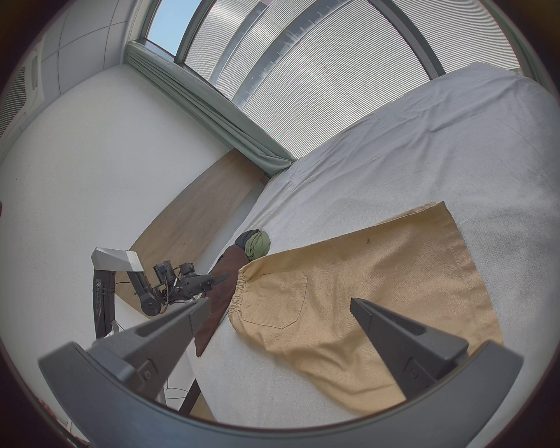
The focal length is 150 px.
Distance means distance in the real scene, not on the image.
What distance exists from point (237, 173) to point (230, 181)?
0.123 metres

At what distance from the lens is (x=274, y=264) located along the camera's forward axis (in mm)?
347

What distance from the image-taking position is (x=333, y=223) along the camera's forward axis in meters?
0.355

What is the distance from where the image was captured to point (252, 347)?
267 millimetres

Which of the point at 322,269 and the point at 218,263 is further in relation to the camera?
the point at 218,263

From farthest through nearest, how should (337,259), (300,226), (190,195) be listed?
(190,195)
(300,226)
(337,259)

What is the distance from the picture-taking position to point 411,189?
0.762 ft

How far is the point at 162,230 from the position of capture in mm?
818

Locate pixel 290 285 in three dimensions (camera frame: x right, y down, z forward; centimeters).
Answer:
(2.4, 12.5, 29.8)

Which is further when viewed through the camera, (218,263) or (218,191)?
(218,191)

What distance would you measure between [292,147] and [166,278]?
127.9cm

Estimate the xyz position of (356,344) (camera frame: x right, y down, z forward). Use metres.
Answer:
(0.094, 0.145, 0.141)

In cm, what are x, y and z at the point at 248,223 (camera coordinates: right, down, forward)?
(-18.5, -0.7, 89.3)

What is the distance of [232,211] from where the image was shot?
3.783 ft

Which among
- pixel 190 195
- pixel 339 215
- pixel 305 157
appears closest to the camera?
pixel 339 215

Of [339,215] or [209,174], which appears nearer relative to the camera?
[339,215]

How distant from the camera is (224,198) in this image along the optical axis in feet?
3.746

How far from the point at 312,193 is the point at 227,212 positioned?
772mm

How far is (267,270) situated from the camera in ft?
1.176

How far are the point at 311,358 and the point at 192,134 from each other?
1.631m

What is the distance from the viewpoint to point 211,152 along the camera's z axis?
1.214 metres

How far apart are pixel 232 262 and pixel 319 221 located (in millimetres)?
368

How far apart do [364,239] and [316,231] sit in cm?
16.5
